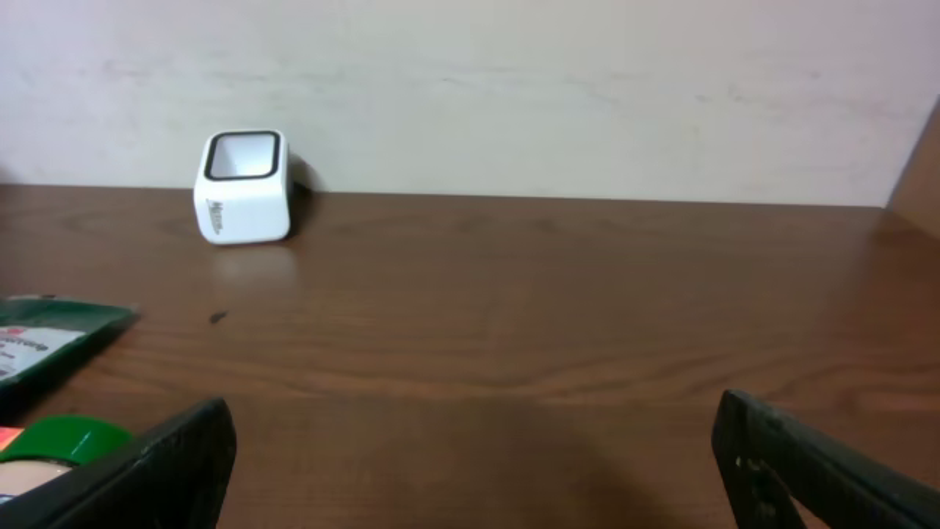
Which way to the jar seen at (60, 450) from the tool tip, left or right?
Left

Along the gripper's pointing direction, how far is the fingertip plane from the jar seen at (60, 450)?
7.9 centimetres

